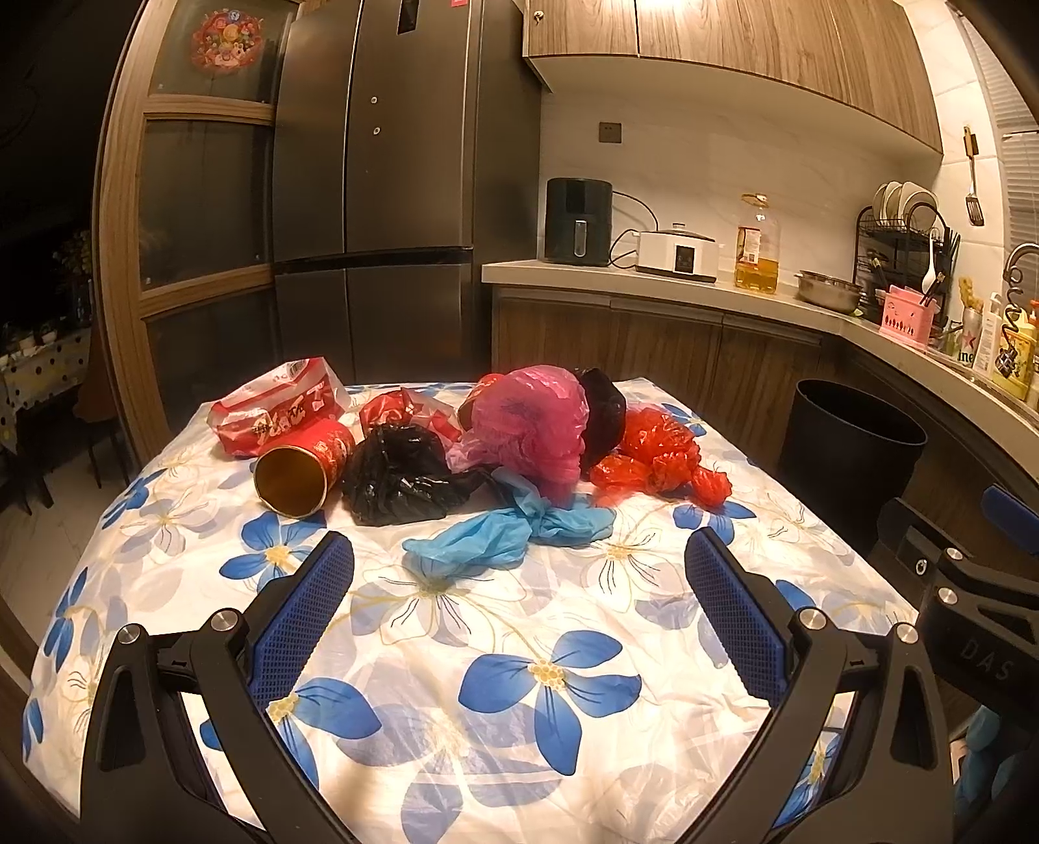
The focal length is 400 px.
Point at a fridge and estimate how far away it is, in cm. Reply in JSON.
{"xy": [409, 115], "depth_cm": 75.8}
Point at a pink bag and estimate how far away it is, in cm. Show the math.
Location: (532, 417)
Endpoints: (472, 408), (583, 445)
Size in the image = √((583 − 472)² + (445 − 408)²) = 117 px
Physical size ≈ 9.1 cm
Depth = focal length × physical size / size in the image = 400 × 9.1 / 117 = 31.1 cm
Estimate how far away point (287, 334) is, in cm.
114.9
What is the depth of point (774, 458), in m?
0.980
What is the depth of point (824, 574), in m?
0.246
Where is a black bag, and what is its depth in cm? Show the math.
Location: (398, 479)
Endpoints: (356, 448), (445, 515)
Size in the image = √((445 − 356)² + (515 − 448)²) = 111 px
Physical size ≈ 8.7 cm
Depth = focal length × physical size / size in the image = 400 × 8.7 / 111 = 31.4 cm
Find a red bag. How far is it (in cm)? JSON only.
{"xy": [293, 394], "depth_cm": 38.8}
